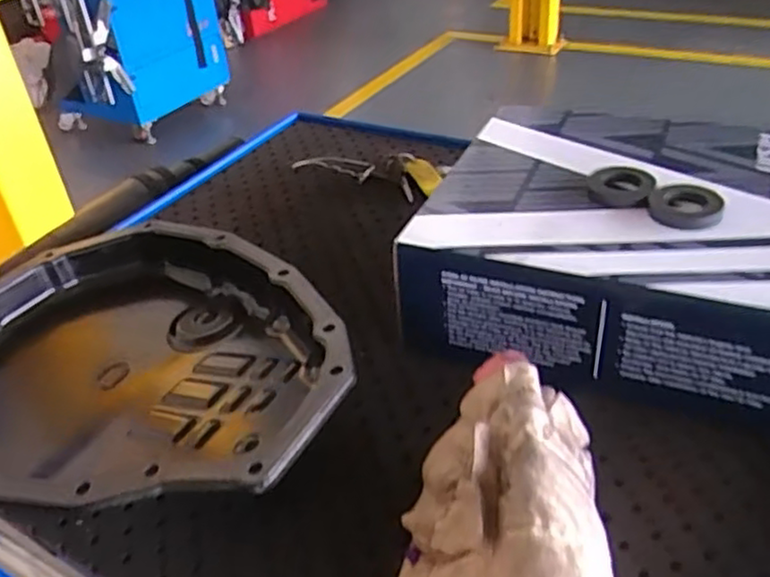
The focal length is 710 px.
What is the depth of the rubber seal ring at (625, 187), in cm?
40.3
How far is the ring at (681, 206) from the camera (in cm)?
38.0
